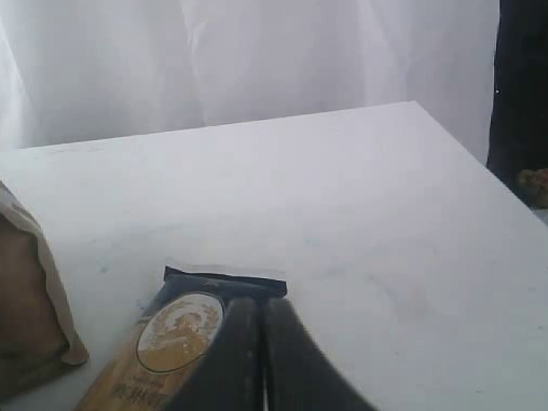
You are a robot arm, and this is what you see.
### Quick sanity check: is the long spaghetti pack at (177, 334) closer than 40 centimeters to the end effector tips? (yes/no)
Yes

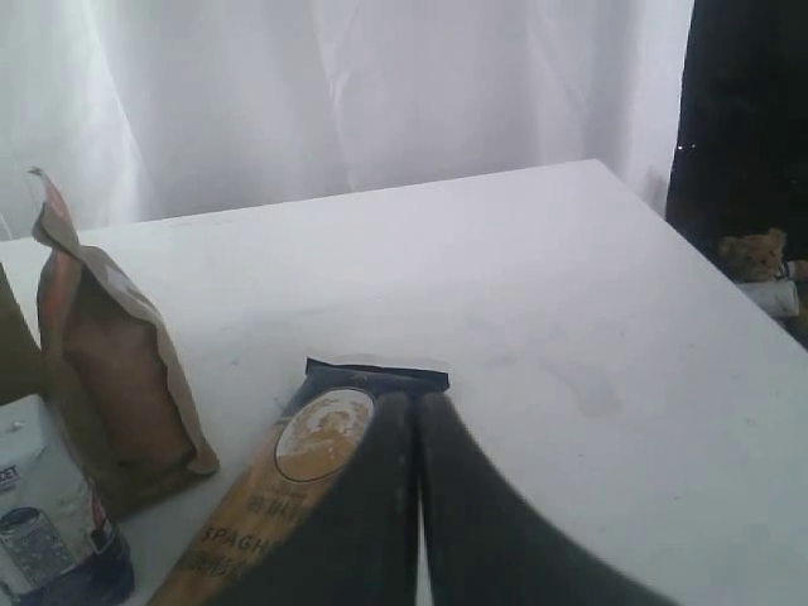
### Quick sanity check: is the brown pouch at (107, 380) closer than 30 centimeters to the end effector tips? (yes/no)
Yes

